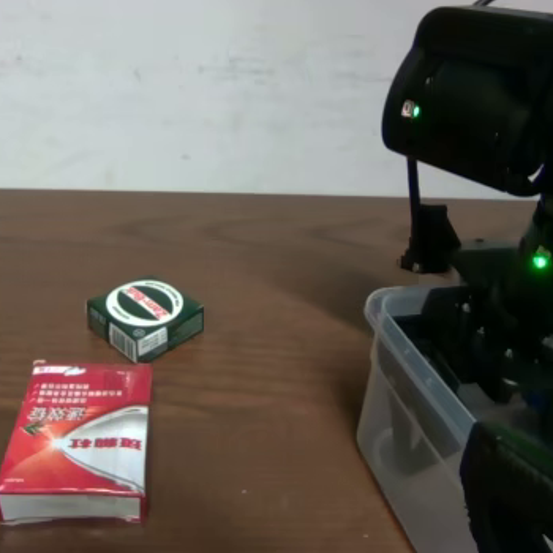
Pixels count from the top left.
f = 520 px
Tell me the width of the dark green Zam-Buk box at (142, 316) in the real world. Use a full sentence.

The width across the dark green Zam-Buk box at (142, 316) works out to 7.1 cm.

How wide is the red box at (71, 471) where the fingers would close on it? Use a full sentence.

The red box at (71, 471) has a width of 6.9 cm.

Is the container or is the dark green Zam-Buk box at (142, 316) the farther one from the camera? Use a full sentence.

Comparing how far the container and the dark green Zam-Buk box at (142, 316) are from the camera, the farther is the dark green Zam-Buk box.

